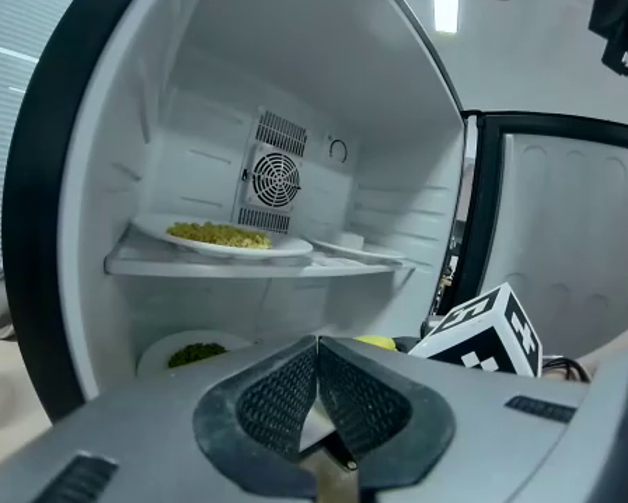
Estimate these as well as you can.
Give me the depth of the surface at column 331, row 111. In m, please. Roughly 0.307 m from the viewpoint.
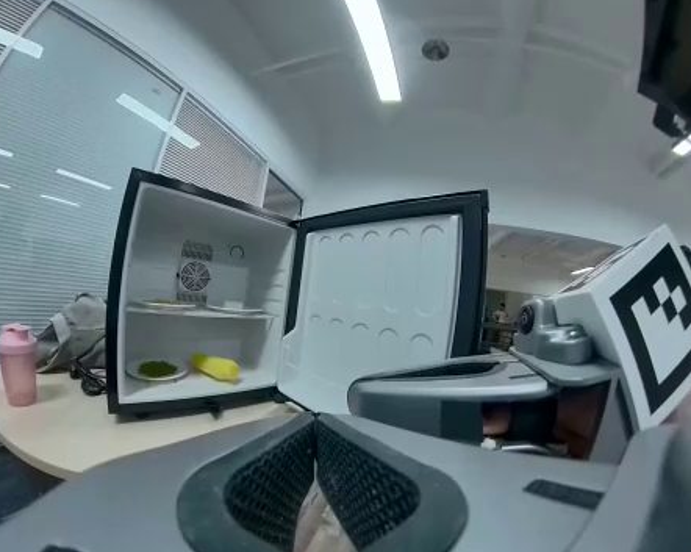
Give me the depth of the surface at column 164, row 469. In m, please. Roughly 0.046 m from the viewpoint.
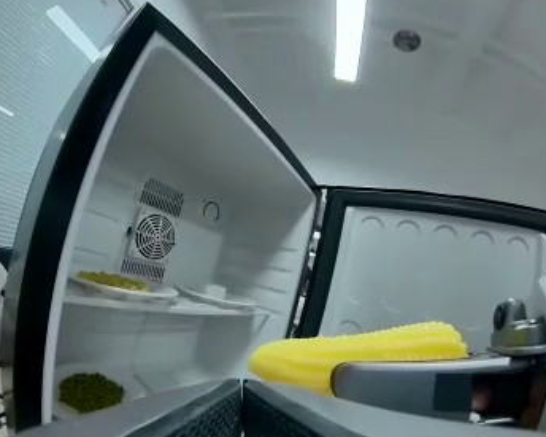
Give me the depth of the surface at column 132, row 366. In m, please. Roughly 0.338 m from the viewpoint.
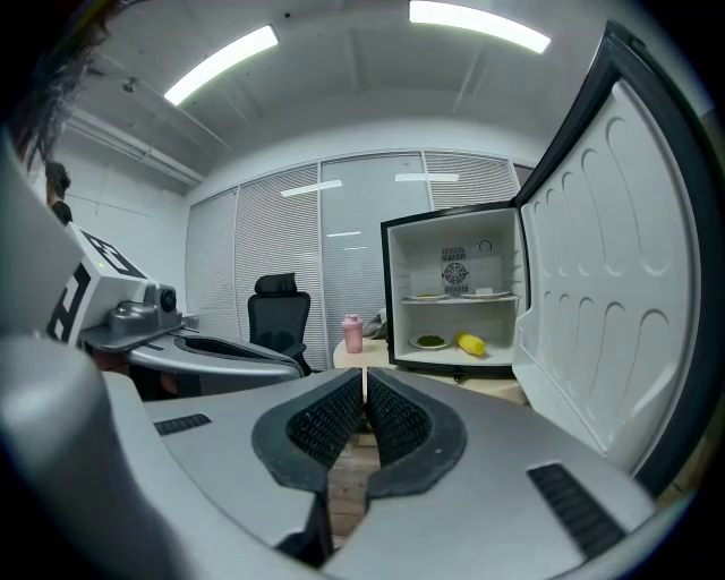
Give me the depth of the surface at column 511, row 339. In m, please. Roughly 0.419 m from the viewpoint.
